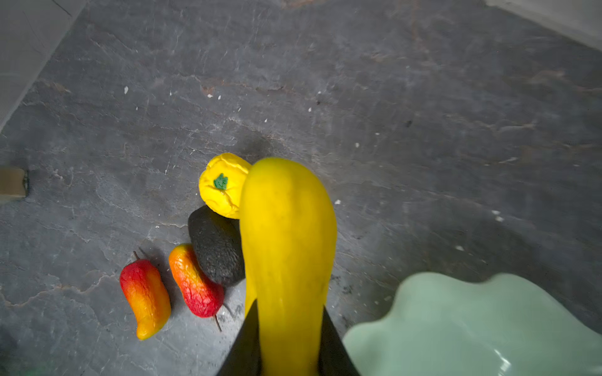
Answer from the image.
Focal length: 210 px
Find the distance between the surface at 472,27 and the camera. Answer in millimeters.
257 millimeters

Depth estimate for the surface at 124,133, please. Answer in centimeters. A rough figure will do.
29 centimeters

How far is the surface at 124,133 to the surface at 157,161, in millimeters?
66 millimeters

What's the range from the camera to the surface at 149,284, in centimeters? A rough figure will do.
24 centimeters

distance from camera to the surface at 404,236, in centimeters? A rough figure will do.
24 centimeters

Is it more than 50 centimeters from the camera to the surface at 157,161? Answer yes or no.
no

